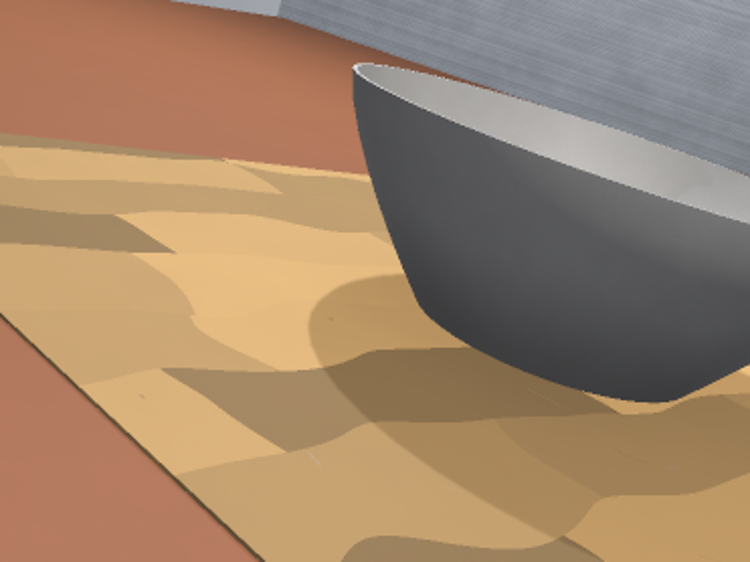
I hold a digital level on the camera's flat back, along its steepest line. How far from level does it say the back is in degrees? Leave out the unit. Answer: 74
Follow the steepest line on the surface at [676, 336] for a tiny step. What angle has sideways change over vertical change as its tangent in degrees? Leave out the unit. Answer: 35
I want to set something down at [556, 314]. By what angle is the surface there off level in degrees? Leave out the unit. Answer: 54
